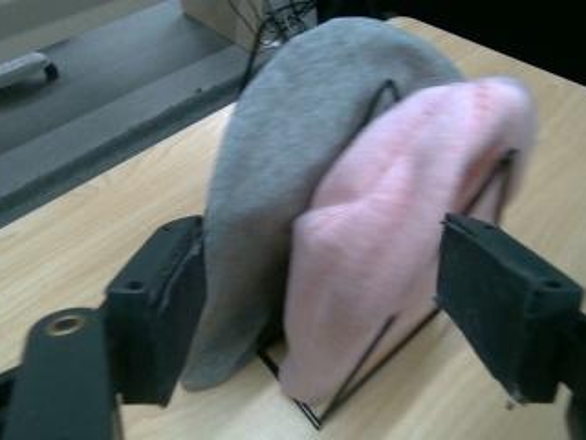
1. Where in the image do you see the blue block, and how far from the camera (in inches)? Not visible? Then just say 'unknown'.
unknown
2. Estimate the real-world distance between the spot at (88, 33) and the grey hat @ (288, 156). Tell me briefly. Not visible? Then just say 'unknown'.
79.7in or so.
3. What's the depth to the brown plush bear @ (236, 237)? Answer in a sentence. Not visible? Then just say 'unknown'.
unknown
4. Please report the distance between the lens and the spot at (94, 226). Answer in a sentence.
That's 14.2in.
